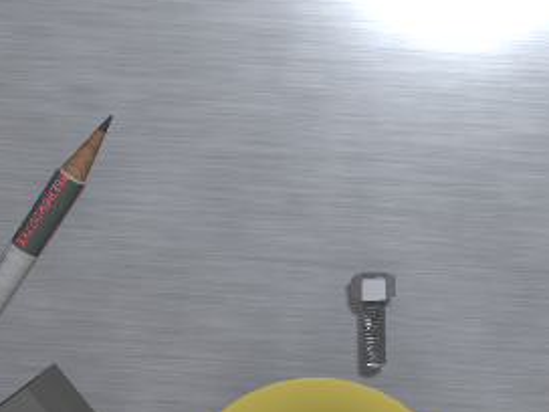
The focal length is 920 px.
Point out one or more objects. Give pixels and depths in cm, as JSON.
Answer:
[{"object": "bolt", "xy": [374, 312], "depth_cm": 44.3}, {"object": "marker", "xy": [31, 239], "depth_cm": 45.2}]

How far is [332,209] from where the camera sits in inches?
17.86

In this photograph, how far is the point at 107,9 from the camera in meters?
0.45

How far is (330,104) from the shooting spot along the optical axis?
44.9cm

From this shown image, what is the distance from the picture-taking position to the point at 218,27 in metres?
0.45

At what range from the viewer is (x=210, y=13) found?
1.472 ft
